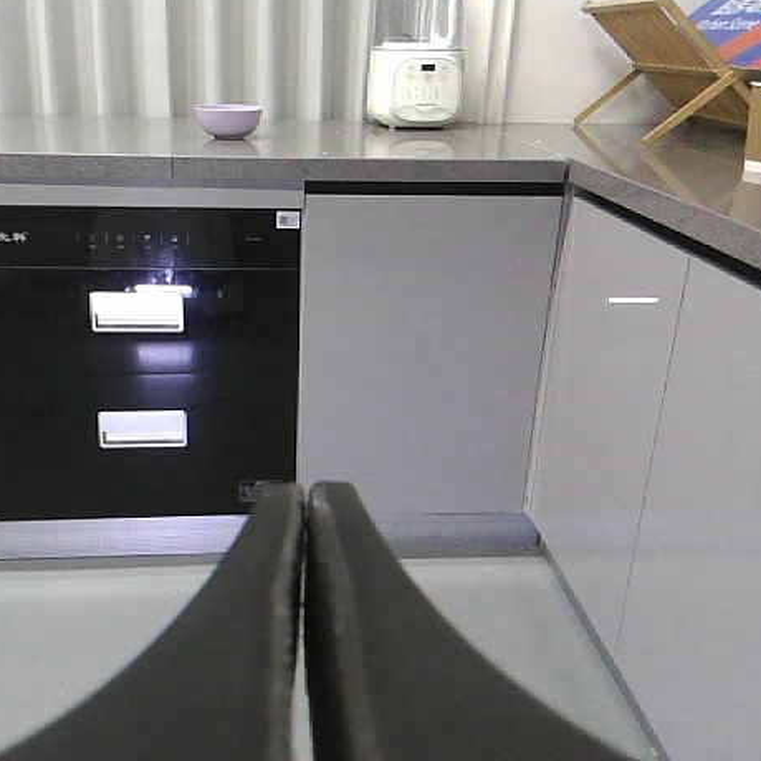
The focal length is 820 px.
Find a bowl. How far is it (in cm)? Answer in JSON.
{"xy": [227, 123], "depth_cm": 155.5}
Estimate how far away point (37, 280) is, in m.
1.45
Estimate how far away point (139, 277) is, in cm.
145.9
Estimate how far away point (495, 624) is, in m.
1.50
